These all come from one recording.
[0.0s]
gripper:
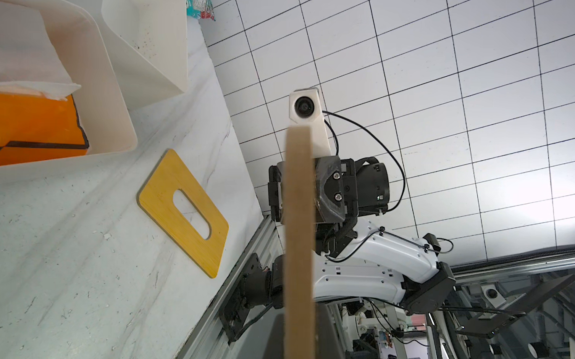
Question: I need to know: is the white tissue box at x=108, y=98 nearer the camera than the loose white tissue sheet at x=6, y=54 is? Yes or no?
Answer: No.

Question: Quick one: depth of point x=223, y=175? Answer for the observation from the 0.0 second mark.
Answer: Around 61.7 centimetres.

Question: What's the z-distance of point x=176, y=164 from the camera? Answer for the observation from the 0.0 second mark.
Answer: That's 45.1 centimetres.

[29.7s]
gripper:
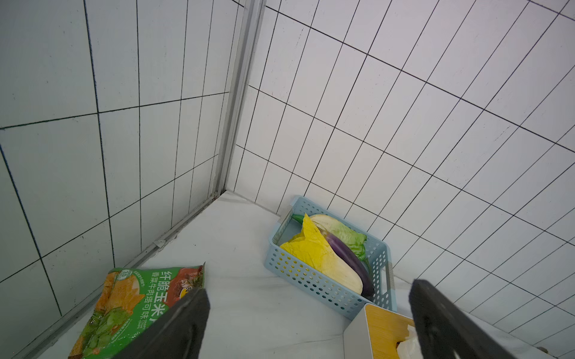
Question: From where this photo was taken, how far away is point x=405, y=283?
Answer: It's roughly 58.7 centimetres from the lens.

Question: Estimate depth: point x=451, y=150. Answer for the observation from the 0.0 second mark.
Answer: I'd say 70.8 centimetres.

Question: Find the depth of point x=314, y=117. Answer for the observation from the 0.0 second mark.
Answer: About 27.1 centimetres.

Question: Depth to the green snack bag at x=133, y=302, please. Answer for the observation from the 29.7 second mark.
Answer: Around 29.8 centimetres.

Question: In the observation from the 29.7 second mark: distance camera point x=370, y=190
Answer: 54.4 centimetres, roughly.

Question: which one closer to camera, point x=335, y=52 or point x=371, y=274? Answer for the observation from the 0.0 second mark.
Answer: The nearer one is point x=371, y=274.

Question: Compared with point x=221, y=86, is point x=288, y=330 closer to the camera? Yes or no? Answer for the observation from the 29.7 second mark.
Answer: Yes.

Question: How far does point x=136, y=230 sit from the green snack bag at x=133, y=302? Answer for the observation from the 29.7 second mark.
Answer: Looks like 14.2 centimetres.

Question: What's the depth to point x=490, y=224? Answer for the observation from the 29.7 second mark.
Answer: About 51.1 centimetres from the camera.

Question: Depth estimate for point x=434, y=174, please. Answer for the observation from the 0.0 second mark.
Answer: 73.0 centimetres.

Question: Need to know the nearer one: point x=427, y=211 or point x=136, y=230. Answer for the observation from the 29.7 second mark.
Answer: Point x=136, y=230 sits closer.

